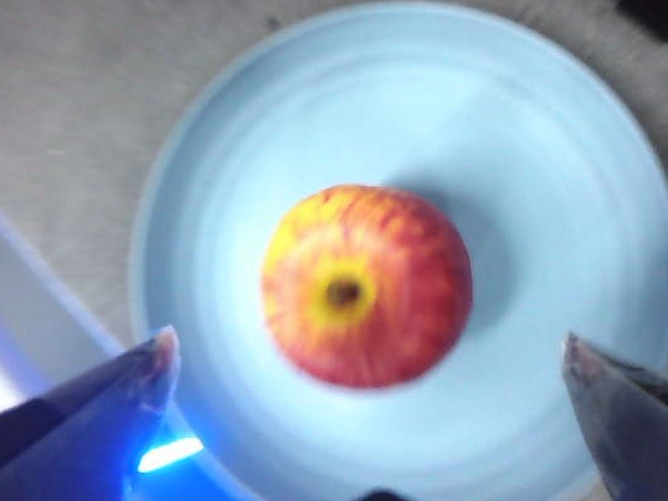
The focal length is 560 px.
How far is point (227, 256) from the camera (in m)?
0.234
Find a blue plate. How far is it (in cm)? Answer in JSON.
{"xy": [563, 168], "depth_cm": 21.1}
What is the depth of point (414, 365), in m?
0.160
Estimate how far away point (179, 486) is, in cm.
23.1
